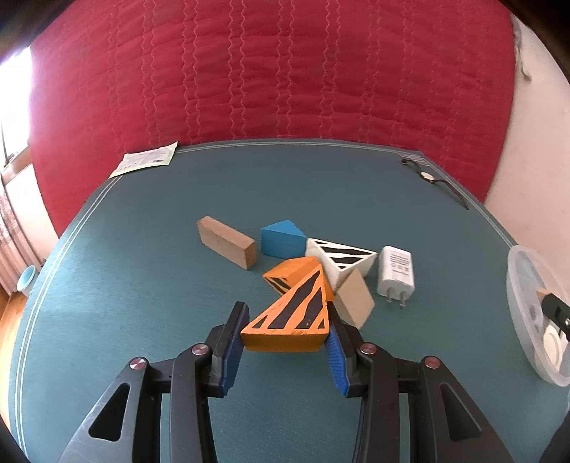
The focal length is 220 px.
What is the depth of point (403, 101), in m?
0.404
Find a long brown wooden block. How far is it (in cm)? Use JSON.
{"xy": [224, 240], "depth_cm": 18.1}
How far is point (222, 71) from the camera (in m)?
0.332
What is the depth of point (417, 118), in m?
0.435
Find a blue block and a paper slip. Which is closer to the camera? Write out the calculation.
Blue block: pixel (284, 240), depth ≈ 18.7 cm
Paper slip: pixel (133, 161), depth ≈ 36.2 cm
Depths: 18.7 < 36.2
Closer to the camera: blue block
